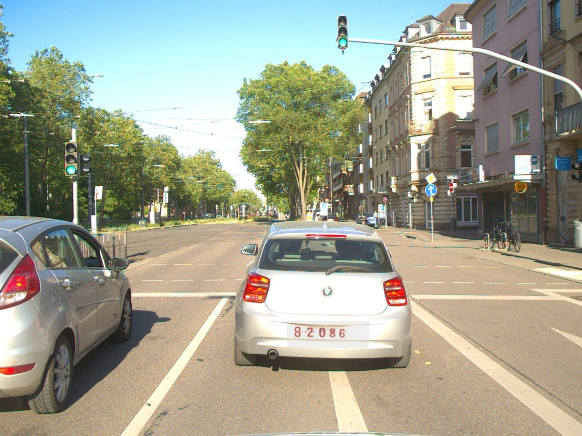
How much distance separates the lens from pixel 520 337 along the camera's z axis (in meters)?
7.33

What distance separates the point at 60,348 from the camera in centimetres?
443

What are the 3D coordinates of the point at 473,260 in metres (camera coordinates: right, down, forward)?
(6.03, 1.34, 19.32)

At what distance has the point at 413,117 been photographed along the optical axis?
167ft

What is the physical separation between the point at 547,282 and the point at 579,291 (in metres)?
1.60

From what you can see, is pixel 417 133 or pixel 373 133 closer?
pixel 417 133

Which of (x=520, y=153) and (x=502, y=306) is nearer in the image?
(x=502, y=306)

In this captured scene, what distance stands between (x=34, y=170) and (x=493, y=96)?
43143 millimetres

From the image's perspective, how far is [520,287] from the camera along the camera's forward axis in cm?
1231

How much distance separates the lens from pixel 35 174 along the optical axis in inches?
2197

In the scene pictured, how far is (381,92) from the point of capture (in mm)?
68326

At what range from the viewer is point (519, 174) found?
95.4 ft

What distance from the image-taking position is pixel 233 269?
15533mm

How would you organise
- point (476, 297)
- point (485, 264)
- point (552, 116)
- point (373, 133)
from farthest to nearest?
point (373, 133), point (552, 116), point (485, 264), point (476, 297)

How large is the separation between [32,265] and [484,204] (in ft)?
107

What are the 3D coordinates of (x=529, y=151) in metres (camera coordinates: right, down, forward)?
(11.29, -3.01, 27.51)

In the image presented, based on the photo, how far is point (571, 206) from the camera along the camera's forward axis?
23.5 m

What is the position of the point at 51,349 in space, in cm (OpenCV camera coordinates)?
(-169, 89, 421)

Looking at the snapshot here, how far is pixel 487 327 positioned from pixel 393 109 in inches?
2170

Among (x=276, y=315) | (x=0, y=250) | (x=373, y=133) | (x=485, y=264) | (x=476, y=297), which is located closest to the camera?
(x=0, y=250)

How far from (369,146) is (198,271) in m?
64.7

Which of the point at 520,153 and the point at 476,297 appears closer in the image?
the point at 476,297

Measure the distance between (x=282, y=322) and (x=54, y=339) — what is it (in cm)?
185
